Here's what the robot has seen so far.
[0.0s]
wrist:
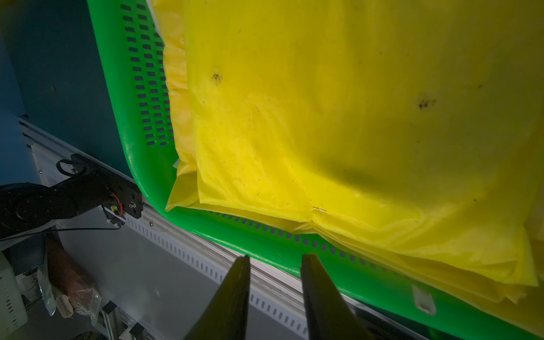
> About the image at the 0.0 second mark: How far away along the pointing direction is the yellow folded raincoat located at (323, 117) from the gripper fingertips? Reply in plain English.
That'd be 51 mm.
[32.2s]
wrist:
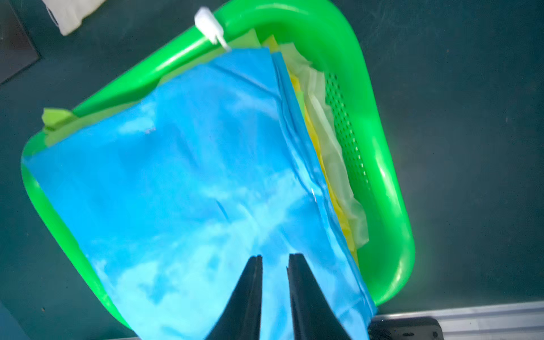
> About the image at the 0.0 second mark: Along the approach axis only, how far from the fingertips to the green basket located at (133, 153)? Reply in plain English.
Roughly 108 mm ahead of the tips.
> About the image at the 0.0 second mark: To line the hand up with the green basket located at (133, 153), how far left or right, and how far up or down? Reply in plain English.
Translate 140 mm left and 15 mm up.
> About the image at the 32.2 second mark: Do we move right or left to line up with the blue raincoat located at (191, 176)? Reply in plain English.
left
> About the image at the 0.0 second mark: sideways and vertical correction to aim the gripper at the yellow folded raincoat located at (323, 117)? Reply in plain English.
Approximately 26 mm right and 61 mm up.
